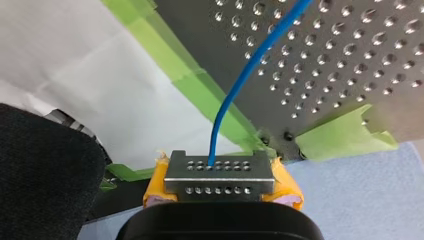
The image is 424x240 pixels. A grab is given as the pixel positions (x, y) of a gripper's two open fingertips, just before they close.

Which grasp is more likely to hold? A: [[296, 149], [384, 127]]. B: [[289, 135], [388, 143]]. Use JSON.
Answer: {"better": "A", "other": "slips"}

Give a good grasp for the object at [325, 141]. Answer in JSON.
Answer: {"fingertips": [[295, 146], [387, 129]]}

